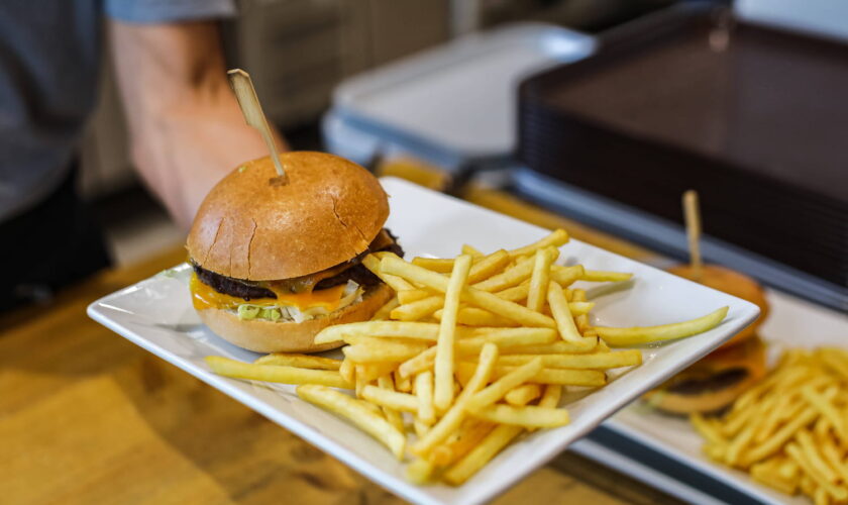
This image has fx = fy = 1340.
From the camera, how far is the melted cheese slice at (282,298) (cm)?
71
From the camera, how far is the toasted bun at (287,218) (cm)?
70
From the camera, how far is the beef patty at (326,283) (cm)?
72
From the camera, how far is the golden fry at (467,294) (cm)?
66
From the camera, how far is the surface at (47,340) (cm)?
95
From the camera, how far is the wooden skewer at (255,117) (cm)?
67
